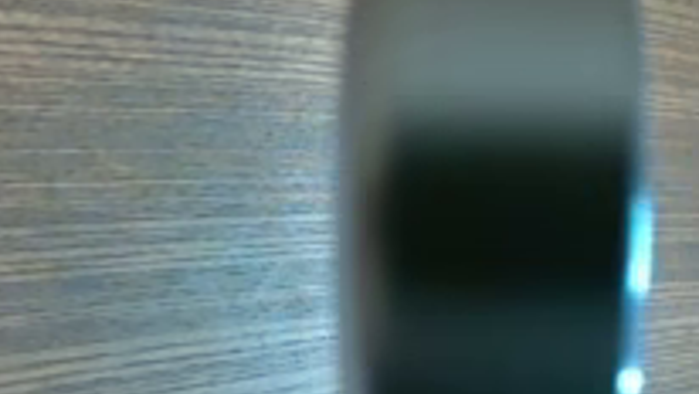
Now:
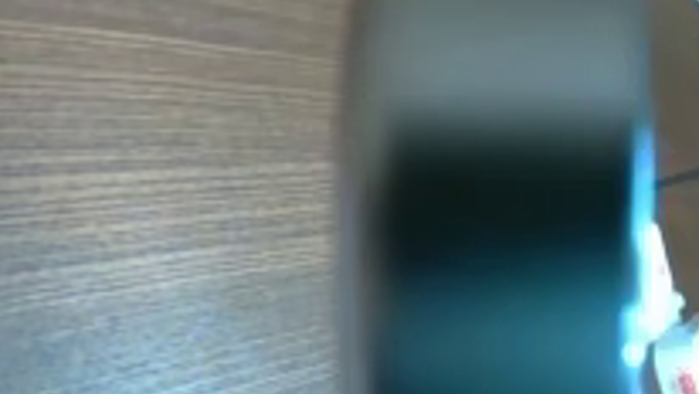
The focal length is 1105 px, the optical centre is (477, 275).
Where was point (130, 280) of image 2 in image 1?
hidden
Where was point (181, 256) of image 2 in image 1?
hidden
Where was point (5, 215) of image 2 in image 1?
out of view
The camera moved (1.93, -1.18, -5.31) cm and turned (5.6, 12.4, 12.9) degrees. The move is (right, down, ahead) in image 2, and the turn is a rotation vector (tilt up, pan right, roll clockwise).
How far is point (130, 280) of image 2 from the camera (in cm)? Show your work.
Same point in image 1: hidden, so can't triangulate
Depth ≈ 32.9 cm
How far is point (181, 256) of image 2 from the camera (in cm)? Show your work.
Same point in image 1: hidden, so can't triangulate
Depth ≈ 34.8 cm
